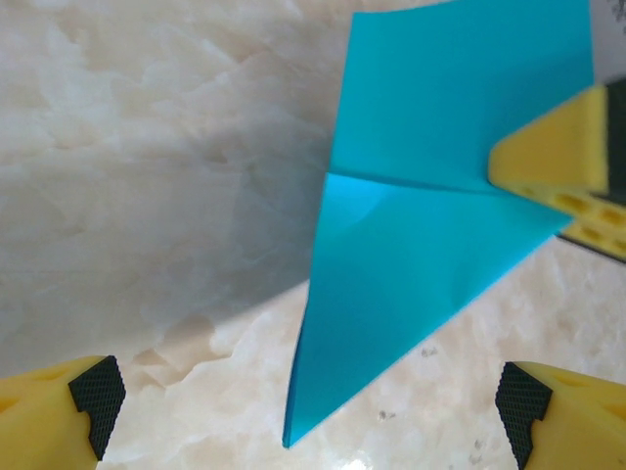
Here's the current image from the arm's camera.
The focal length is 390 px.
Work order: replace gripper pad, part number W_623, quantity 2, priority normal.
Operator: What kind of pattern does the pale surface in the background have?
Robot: A marble-like pattern
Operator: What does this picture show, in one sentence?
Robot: It shows a folded blue sheet over a cream marbled surface, with yellow and black gripper parts around the edges.
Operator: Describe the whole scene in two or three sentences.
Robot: A creased blue sheet, apparently paper, is held above a pale, marble-patterned surface, with a yellow and black gripper-like part touching it on the right. Two yellow fingers with dark textured pads show at the lower left and lower right corners. The sheet tapers to a point near the bottom, and a soft shadow falls on the surface to its left.
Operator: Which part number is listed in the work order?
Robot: W_623
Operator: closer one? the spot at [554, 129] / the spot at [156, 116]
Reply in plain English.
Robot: In this photo, of the spot at [554, 129] and the spot at [156, 116], the one closer to the camera is the spot at [554, 129].
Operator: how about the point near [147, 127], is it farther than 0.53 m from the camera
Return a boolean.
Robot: False
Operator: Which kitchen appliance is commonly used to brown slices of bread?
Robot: A toaster
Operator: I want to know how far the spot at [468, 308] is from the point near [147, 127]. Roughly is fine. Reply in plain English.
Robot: From the spot at [468, 308] to the point near [147, 127] it is 0.25 m.
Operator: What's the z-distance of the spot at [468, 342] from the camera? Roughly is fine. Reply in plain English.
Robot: Measured from the camera, the spot at [468, 342] is 0.28 m away.
